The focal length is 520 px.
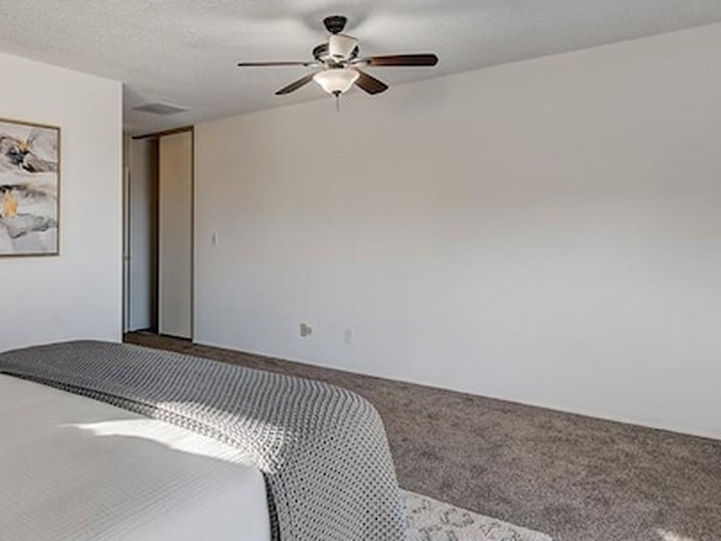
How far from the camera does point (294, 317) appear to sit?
4.98 meters

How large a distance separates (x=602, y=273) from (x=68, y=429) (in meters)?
3.32

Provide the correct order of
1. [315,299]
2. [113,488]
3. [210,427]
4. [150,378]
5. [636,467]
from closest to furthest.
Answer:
[113,488] → [210,427] → [150,378] → [636,467] → [315,299]

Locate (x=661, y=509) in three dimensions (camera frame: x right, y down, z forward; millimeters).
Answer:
(1300, 1045, 2484)

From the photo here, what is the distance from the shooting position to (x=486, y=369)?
409 centimetres

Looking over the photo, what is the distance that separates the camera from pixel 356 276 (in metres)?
4.63

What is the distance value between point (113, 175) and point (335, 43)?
2.19 meters

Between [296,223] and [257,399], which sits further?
[296,223]

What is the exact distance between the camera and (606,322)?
3.66 meters

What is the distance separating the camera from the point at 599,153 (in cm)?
361

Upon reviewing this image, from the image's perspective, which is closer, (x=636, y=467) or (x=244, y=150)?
(x=636, y=467)

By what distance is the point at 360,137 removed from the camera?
4.53 m

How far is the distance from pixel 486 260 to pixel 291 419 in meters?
2.84

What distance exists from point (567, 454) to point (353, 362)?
2.04m

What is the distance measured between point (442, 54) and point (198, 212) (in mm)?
3187

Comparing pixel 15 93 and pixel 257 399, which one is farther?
pixel 15 93

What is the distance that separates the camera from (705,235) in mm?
3351

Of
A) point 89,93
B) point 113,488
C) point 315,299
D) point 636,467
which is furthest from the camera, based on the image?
point 315,299

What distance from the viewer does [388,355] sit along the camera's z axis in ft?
14.8

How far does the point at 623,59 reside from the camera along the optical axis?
11.5ft

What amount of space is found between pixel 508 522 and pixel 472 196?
7.90 ft

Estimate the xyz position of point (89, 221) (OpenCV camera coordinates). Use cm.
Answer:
(-209, -38, 382)

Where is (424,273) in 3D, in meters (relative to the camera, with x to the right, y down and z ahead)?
(0.50, 0.02, 4.31)
